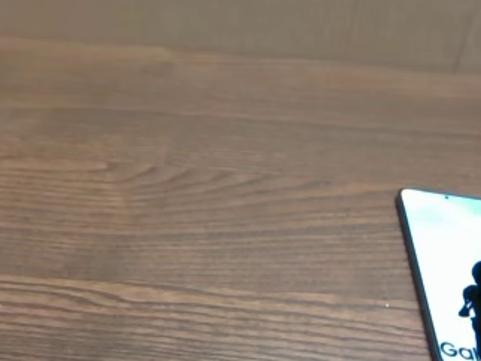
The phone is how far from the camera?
Approx. 35.7 centimetres.

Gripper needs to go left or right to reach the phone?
Right.

